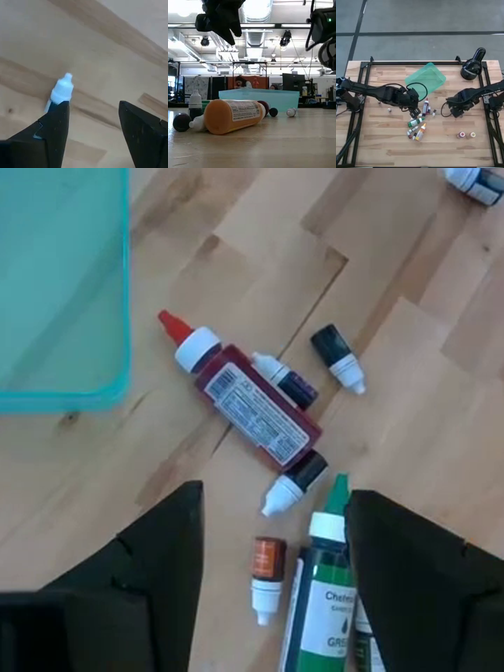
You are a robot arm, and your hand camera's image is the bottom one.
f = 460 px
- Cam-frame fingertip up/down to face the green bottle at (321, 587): down
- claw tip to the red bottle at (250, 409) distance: 0.151 m
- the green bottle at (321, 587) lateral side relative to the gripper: right
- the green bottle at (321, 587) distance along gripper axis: 0.103 m
